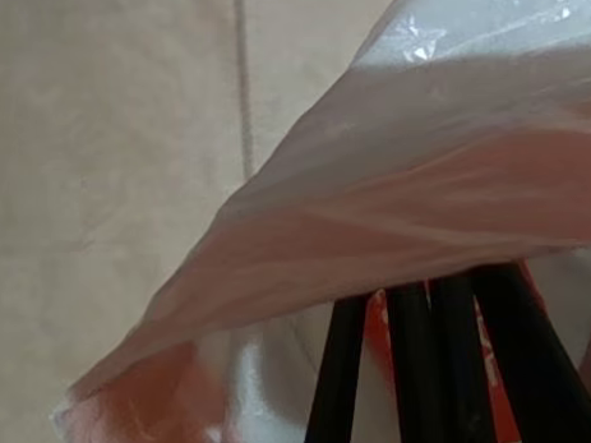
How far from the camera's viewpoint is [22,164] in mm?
434

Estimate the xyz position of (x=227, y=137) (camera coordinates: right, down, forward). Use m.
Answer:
(-0.033, -0.041, 0.408)

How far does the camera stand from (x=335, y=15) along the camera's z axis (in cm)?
39.7

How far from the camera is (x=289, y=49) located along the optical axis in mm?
402

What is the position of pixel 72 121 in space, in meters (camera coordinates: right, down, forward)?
(-0.112, -0.050, 0.428)

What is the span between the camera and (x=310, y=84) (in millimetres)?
398

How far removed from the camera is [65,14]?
0.430m

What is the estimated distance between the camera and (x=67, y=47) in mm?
429

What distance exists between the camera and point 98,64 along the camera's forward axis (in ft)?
1.395

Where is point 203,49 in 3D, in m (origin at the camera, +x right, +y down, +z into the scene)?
(-0.045, -0.084, 0.412)

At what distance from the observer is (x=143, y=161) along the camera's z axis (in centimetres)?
41.8

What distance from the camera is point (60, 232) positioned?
42.8cm

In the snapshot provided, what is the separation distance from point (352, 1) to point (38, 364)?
24.0cm
